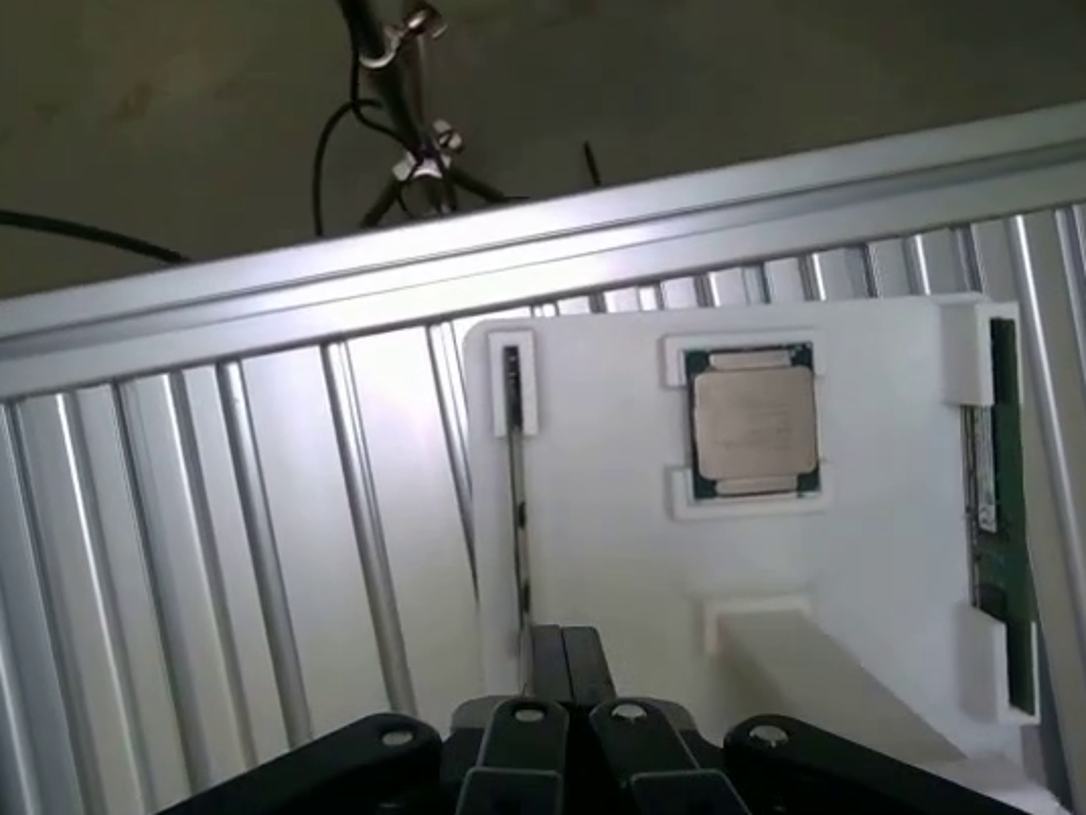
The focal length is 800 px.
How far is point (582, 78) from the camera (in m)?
1.16
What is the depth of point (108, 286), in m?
0.29
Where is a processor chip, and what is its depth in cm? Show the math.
Pixel: (754, 428)
Edges: (748, 350), (757, 495)
Apparent span = √((757 − 748)² + (495 − 350)²) = 145 px
True span ≈ 5.1 cm
Depth = focal length × true span / apparent span = 800 × 5.1 / 145 = 28.1 cm
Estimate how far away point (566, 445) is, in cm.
28.9
